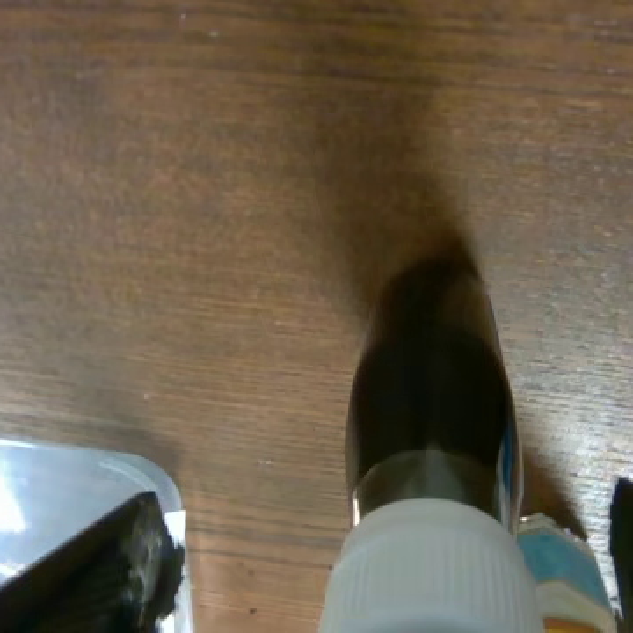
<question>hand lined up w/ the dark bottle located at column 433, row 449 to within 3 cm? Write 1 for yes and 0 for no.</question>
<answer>1</answer>
